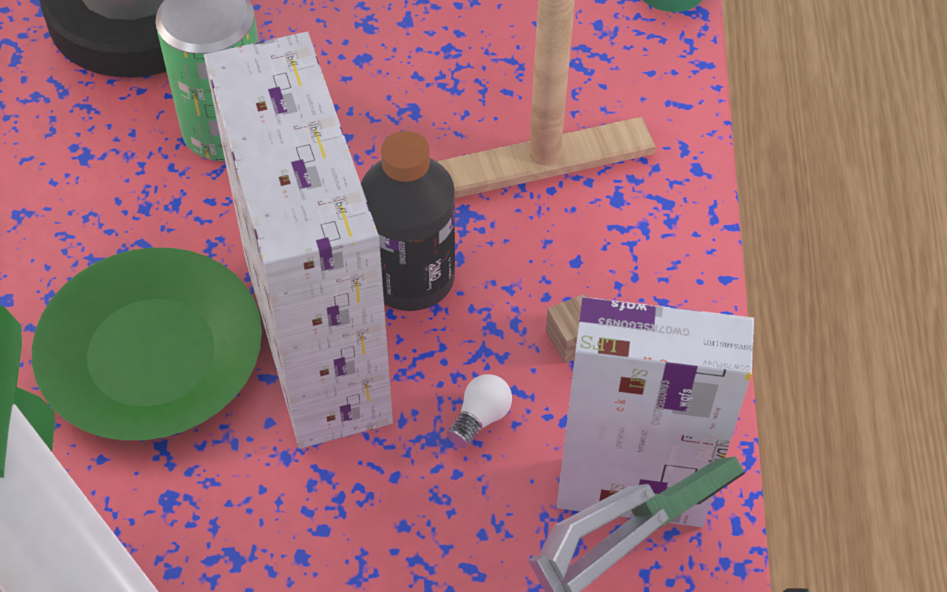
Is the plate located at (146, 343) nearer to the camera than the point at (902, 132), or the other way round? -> plate located at (146, 343)
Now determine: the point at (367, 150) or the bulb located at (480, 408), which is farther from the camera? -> point at (367, 150)
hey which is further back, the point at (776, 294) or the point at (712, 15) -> point at (776, 294)
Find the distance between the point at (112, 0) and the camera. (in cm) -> 111.0
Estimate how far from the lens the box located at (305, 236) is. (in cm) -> 80.2
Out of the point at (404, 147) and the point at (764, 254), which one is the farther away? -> point at (764, 254)
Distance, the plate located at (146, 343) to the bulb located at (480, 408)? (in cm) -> 23.2
